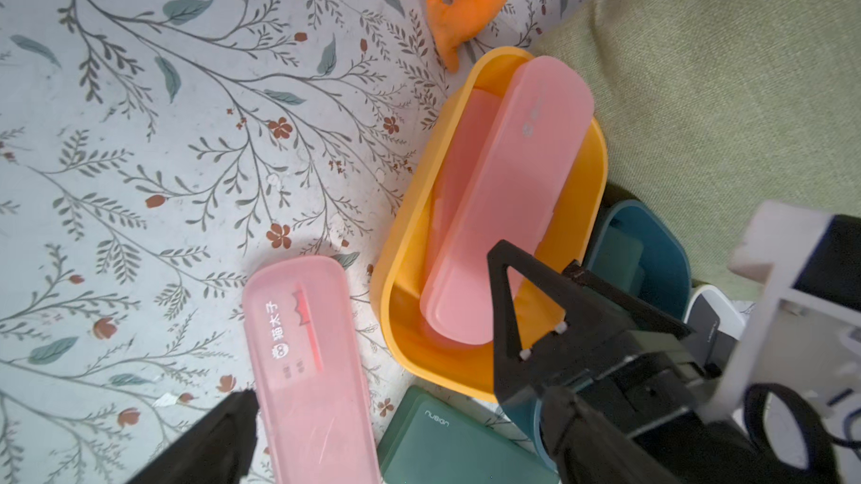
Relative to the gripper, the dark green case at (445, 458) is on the right.
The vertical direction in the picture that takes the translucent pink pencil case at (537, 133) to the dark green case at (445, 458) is down.
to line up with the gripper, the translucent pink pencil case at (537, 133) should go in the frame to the left.
